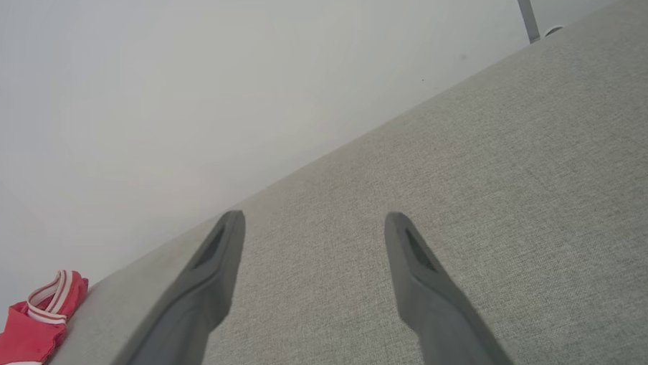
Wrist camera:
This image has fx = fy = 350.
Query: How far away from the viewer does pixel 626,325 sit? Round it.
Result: Pixel 626,325 sits about 6 inches away.
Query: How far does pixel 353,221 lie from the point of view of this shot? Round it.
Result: Pixel 353,221 sits about 12 inches away.
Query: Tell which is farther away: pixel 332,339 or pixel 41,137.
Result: The more distant is pixel 41,137.
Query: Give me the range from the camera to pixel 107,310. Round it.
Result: That's 18 inches.
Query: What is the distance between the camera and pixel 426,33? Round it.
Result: Looks like 21 inches.
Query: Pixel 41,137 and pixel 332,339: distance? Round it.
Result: Roughly 26 inches.
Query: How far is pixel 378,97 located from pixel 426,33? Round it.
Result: Just about 5 inches.
